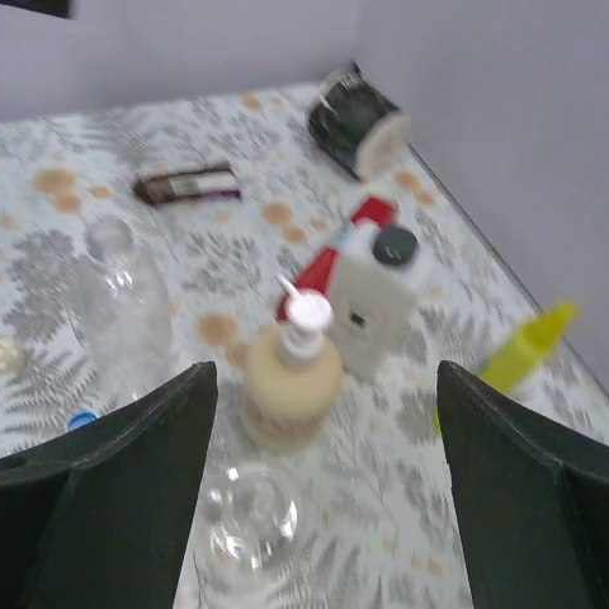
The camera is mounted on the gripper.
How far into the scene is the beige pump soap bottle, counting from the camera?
36.4 centimeters

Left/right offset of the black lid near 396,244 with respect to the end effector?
5.1 centimeters to the right

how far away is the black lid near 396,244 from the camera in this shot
38.3 centimeters

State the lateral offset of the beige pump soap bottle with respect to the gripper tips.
2.5 centimeters to the left

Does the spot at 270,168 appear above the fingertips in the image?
yes

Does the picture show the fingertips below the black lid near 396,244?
yes

